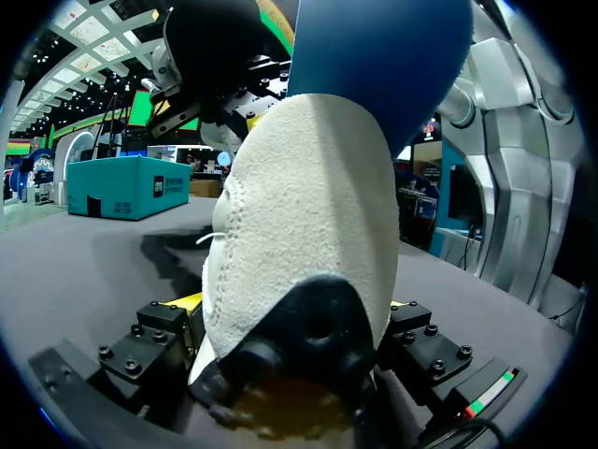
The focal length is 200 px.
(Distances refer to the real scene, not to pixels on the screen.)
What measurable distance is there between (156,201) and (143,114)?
5823mm

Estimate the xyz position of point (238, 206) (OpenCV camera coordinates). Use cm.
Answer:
(-1.5, -0.5, 5.5)

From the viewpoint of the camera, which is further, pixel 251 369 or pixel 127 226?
pixel 127 226

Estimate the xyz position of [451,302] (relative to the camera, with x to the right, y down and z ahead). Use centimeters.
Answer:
(17.6, 8.7, 15.3)

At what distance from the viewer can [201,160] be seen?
13.891ft

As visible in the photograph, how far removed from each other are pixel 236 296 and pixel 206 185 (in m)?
3.313

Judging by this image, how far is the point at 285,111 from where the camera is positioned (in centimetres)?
6.1

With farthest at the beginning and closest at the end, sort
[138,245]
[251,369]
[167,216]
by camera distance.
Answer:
[167,216], [138,245], [251,369]

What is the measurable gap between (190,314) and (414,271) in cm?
28.1

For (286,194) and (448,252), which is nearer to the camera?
(286,194)

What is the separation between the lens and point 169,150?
4.228 meters

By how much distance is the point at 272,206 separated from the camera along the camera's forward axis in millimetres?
54

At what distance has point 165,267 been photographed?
180 millimetres

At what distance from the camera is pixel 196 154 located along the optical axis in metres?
4.206

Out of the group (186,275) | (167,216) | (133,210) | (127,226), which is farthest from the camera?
(167,216)

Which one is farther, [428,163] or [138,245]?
[428,163]

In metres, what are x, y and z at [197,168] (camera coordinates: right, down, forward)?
(-2.222, -1.291, 4.149)

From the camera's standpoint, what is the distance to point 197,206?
2.003 ft

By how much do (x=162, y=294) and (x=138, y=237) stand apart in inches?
7.17

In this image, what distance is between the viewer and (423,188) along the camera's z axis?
3.588m

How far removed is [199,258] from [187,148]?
199.35 inches

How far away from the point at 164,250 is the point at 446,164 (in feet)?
7.378

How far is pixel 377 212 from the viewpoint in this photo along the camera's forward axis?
0.188 feet
